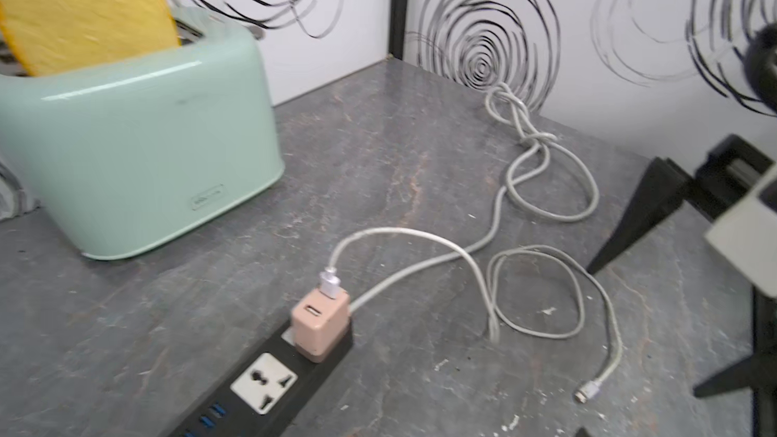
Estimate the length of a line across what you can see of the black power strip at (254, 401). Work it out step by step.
Real size ≈ 5.7 cm
Edges: (227, 375), (284, 429)
Size in pixels = √((284 − 227)² + (429 − 375)²) = 79 px
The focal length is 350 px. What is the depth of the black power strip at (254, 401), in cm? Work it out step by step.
Distance = focal length × real size ÷ size in pixels = 350 × 5.7 ÷ 79 = 25.3 cm
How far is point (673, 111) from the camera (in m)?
0.59
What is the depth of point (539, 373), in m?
0.32
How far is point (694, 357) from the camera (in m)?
0.35
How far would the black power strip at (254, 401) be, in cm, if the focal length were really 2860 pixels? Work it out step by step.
Distance = focal length × real size ÷ size in pixels = 2860 × 5.7 ÷ 79 = 206.4 cm
